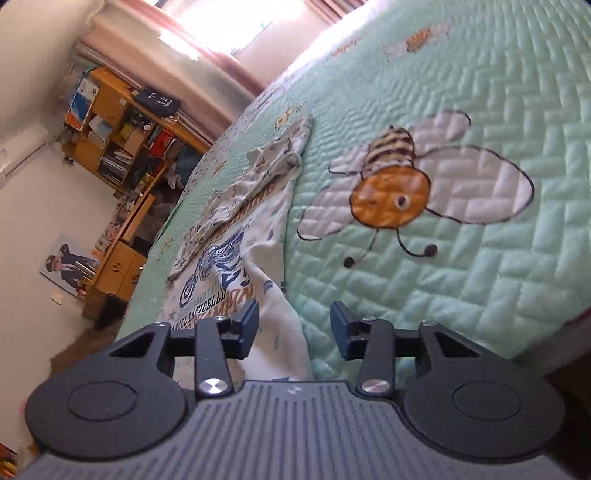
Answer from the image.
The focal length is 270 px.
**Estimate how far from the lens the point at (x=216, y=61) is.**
~200.0 centimetres

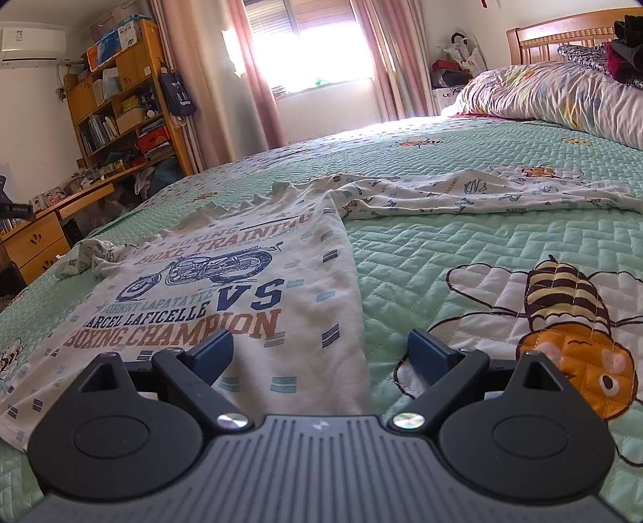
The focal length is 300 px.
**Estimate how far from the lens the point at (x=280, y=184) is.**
~49.1 centimetres

